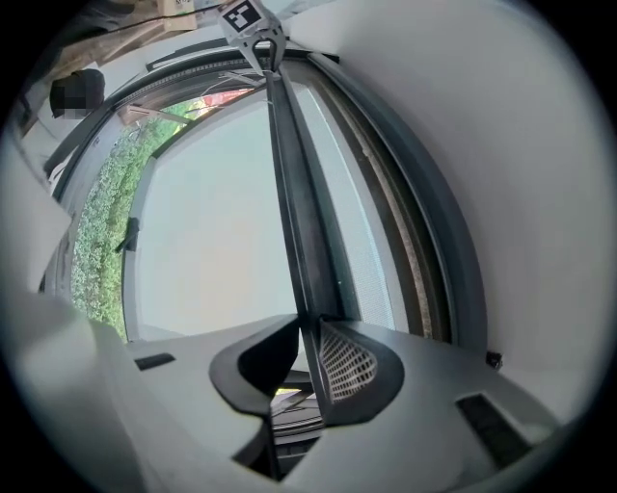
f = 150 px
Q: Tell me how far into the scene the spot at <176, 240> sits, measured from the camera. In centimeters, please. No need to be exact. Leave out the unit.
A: 30
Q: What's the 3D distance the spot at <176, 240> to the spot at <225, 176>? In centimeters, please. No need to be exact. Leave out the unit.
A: 21
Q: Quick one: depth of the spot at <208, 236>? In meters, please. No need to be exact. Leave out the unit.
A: 0.28
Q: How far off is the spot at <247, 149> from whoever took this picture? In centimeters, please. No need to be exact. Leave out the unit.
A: 33
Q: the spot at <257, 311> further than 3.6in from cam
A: yes
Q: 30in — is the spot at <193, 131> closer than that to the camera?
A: yes
